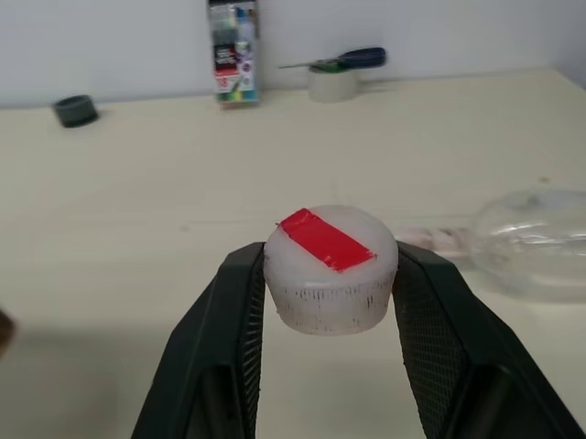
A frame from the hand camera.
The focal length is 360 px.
The white cap at (316, 296) closer than 4 cm to the lens? no
The spot at (559, 301) nearer to the lens than the spot at (314, 65)? yes
If I'm looking through this camera, how far away is the spot at (455, 343) in centimeters? 6.2 cm
